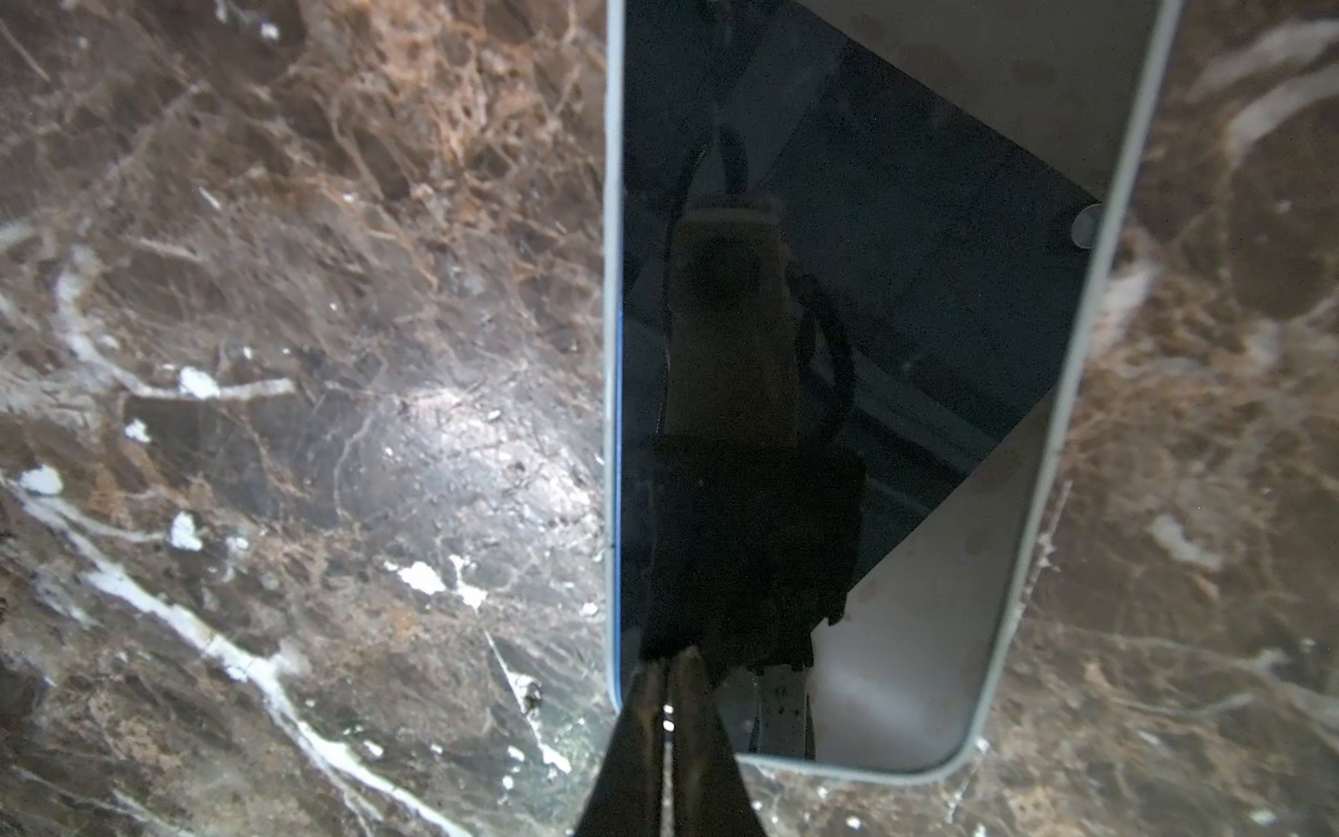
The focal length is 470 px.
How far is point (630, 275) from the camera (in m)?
0.087
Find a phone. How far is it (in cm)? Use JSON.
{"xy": [872, 167], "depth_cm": 7.7}
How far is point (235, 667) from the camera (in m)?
0.127
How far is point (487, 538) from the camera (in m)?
0.106
